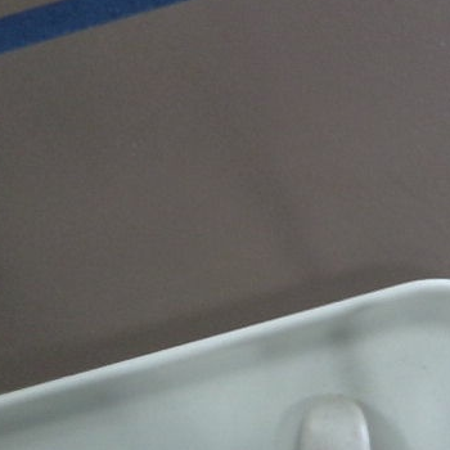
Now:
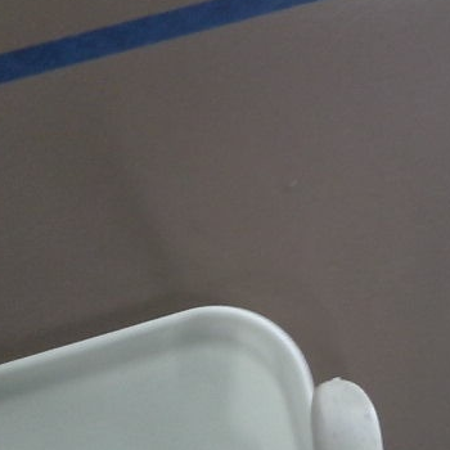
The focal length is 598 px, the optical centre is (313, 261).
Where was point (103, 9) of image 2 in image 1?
out of view
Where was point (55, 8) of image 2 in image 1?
out of view
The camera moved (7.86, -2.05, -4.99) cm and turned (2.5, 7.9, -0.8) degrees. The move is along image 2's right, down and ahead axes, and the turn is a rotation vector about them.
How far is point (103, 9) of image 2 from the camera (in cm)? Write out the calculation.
Same point in image 1: out of view, so can't triangulate
Depth ≈ 22.6 cm
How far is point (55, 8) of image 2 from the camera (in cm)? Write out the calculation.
Same point in image 1: out of view, so can't triangulate
Depth ≈ 22.4 cm
